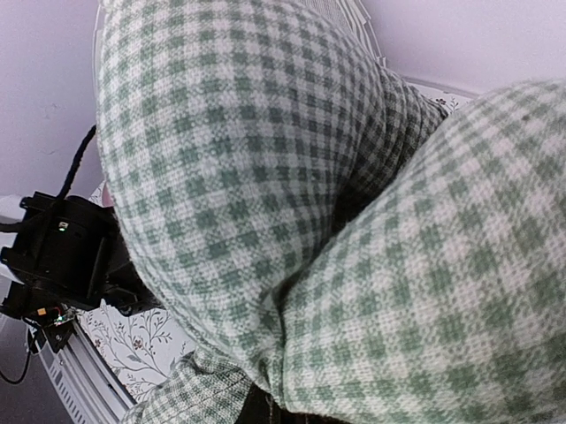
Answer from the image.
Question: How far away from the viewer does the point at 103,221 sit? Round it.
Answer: 22 centimetres

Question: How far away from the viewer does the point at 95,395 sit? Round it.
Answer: 34 centimetres

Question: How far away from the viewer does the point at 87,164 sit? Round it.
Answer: 63 centimetres

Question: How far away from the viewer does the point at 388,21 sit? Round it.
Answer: 46 centimetres

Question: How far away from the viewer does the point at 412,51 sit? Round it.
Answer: 49 centimetres

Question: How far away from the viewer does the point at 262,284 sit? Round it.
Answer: 7 centimetres

